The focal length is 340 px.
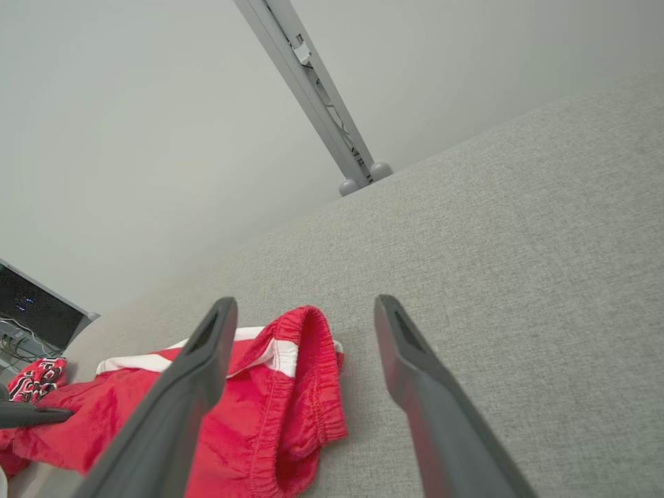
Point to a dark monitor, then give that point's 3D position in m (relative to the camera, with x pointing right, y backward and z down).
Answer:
[26,304], at (-1.480, -1.483, 0.264)

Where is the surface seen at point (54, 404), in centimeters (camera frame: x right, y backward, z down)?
(-28.4, -30.8, 15.9)

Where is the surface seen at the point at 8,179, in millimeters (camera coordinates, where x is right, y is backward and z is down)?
(-758, -731, -167)

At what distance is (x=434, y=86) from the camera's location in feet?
2.011

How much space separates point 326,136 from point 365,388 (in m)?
0.545

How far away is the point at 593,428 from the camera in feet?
0.524

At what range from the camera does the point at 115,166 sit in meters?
0.712

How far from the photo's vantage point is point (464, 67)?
1.946 feet

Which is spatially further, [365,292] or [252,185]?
[252,185]

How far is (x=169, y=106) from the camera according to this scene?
0.635 meters

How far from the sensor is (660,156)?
0.249 metres

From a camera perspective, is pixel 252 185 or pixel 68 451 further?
pixel 252 185

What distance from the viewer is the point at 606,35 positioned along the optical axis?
1.808ft

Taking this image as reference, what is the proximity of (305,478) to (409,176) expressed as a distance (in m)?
0.324

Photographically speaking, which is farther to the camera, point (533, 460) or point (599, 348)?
point (599, 348)

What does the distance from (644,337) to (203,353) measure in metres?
0.213

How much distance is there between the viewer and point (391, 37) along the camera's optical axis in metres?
0.569

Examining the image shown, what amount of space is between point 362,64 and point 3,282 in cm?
185.9
